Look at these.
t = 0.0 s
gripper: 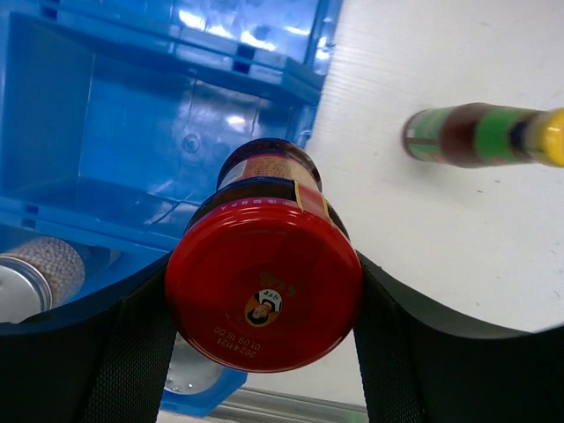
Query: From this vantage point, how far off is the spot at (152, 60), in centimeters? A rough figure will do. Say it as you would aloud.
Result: twenty-nine centimetres
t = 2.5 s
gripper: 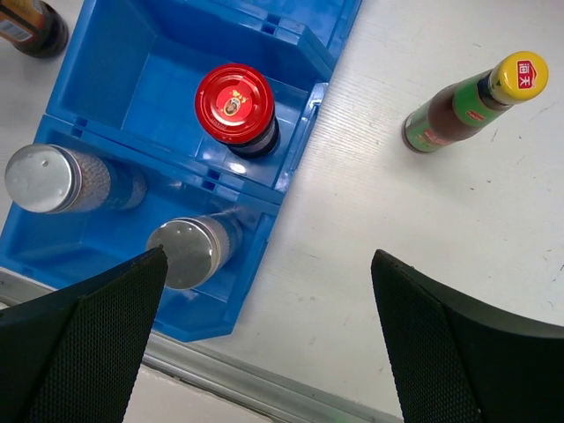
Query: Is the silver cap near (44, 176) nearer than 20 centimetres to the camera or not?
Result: no
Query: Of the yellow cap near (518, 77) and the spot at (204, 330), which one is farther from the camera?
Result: the spot at (204, 330)
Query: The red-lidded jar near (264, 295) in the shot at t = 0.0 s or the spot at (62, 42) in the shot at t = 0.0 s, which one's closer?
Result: the red-lidded jar near (264, 295) in the shot at t = 0.0 s
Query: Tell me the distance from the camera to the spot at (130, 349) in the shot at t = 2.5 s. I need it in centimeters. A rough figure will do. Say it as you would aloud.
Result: twelve centimetres
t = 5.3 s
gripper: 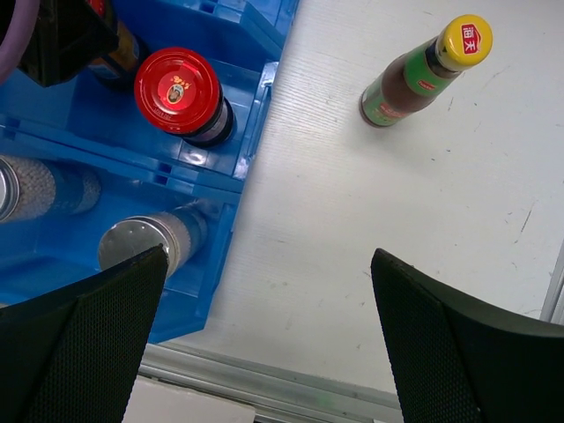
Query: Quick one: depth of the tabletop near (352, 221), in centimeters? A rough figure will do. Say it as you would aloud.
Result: forty-two centimetres
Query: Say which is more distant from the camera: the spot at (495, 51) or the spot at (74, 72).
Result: the spot at (495, 51)
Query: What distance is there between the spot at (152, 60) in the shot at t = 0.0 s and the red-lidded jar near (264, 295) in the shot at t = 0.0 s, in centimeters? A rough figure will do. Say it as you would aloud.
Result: twenty-six centimetres
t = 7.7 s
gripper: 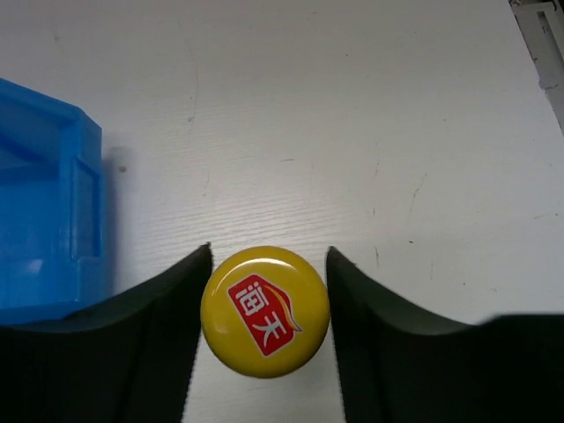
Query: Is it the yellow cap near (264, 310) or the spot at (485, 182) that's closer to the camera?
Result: the yellow cap near (264, 310)
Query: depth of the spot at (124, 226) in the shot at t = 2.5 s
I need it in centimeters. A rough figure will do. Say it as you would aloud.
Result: forty-three centimetres
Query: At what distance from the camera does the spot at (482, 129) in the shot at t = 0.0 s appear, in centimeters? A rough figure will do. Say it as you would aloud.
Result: twenty-four centimetres
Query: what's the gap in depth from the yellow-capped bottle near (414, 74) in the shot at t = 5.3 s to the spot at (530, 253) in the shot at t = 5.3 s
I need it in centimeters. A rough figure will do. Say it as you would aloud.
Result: sixteen centimetres
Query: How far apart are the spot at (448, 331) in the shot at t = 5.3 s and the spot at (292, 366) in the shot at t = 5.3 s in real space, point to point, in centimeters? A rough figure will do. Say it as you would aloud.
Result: thirty-nine centimetres
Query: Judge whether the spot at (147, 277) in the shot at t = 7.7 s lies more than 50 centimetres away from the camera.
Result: no
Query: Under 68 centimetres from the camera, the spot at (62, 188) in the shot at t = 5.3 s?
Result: yes
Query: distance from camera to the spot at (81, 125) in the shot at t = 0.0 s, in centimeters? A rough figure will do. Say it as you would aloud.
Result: thirty-four centimetres
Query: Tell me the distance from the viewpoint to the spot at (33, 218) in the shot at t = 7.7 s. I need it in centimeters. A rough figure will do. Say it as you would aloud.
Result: twenty-nine centimetres
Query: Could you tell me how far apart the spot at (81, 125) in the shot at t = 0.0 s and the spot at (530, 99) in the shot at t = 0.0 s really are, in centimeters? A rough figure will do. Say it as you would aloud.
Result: forty-seven centimetres
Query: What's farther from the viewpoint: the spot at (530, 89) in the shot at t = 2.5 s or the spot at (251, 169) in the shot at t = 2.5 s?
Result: the spot at (251, 169) in the shot at t = 2.5 s
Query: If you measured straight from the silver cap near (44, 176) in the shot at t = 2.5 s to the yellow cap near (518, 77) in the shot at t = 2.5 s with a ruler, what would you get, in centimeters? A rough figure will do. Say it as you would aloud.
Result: thirty-six centimetres
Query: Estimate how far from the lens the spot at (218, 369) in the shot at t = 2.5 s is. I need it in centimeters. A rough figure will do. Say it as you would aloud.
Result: forty-three centimetres
